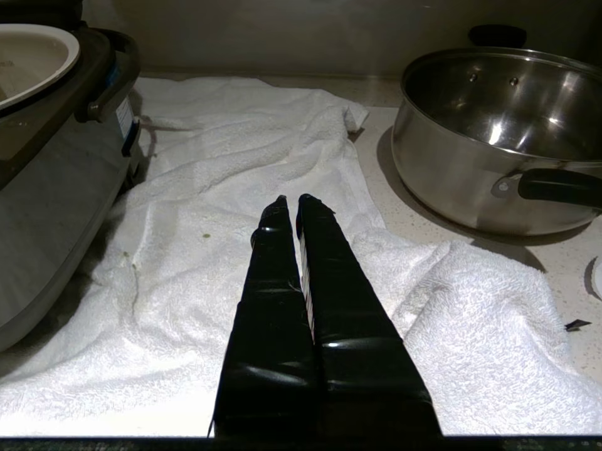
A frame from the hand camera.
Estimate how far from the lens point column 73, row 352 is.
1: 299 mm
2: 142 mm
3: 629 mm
1: 299 mm

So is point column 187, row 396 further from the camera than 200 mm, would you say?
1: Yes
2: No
1: Yes

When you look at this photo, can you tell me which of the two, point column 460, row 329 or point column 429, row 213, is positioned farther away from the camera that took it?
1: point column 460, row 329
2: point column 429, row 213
2: point column 429, row 213

